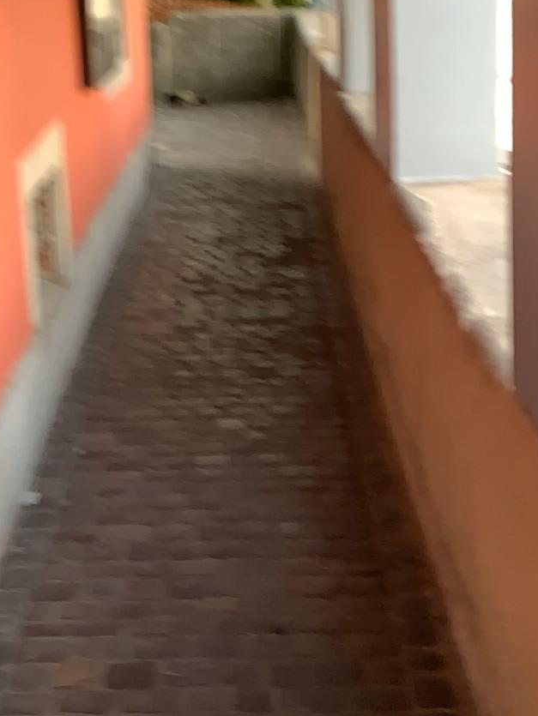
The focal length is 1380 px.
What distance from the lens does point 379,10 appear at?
3.77 meters

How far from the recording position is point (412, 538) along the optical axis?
316 centimetres

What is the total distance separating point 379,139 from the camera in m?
3.80

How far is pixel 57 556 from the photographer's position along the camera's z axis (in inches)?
126

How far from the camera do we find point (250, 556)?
10.5ft

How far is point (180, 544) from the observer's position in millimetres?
3260

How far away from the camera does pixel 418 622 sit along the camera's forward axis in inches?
114

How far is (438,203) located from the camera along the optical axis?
299cm

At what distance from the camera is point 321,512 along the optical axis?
3.43m
